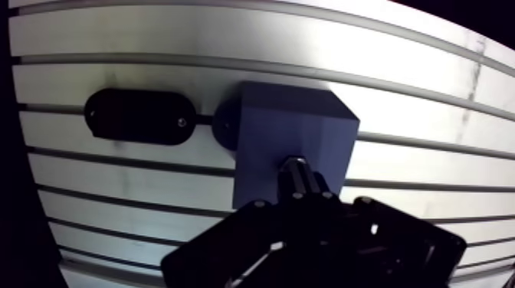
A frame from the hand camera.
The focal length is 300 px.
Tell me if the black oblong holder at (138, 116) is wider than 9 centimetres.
nope
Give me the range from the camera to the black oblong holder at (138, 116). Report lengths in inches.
9.2
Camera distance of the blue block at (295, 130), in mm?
176
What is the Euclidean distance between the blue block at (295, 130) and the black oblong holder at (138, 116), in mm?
134
